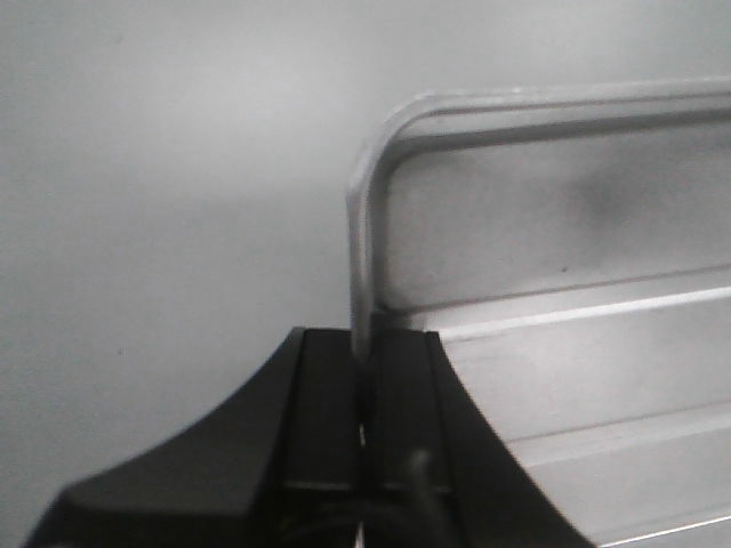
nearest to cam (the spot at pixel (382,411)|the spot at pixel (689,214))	the spot at pixel (382,411)
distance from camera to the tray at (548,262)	0.156m
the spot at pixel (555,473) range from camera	0.188m
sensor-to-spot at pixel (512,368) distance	0.166m
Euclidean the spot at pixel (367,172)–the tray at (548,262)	0.057m
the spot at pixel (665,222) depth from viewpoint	0.162m
